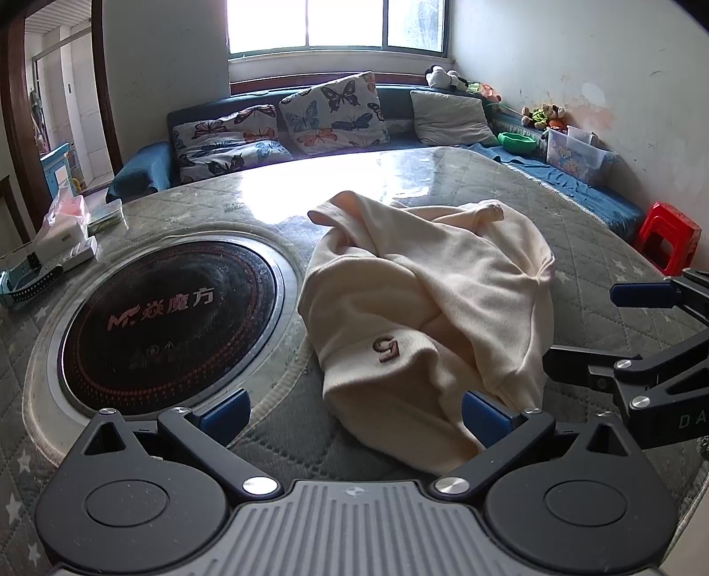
Prompt: How far into the scene is the quilted table cover located at column 590, row 266, counting from the camera?
A) 21.7 cm
B) 15.3 cm
C) 30.8 cm
Response: C

Prompt: What's the camera depth reading for the round black cooktop located at column 169, row 319?
A) 88.0 cm
B) 46.4 cm
C) 24.5 cm
Response: C

Prompt: Kindly provide the distance between the surface at column 136, row 328 and the crumpled cream garment located at column 426, row 310.
A) 23.6 cm
B) 16.6 cm
Response: A

Prompt: So is the crumpled cream garment located at column 426, row 310 further from the camera than 14 cm, would you say?
A) Yes
B) No
Response: A

Prompt: Estimate the distance that separates the round black cooktop located at column 169, row 319 and the quilted table cover located at column 590, row 266.
A) 74.4 cm
B) 43.8 cm
Response: B

Prompt: Now determine: the surface at column 515, row 232 or the surface at column 136, row 328, which is farther from the camera?
A) the surface at column 136, row 328
B) the surface at column 515, row 232
Response: B

Prompt: How much distance lies between the surface at column 179, row 174 and the surface at column 273, row 530, point to point?
A) 177.5 cm
B) 887.7 cm
C) 519.1 cm
D) 303.5 cm
Response: A

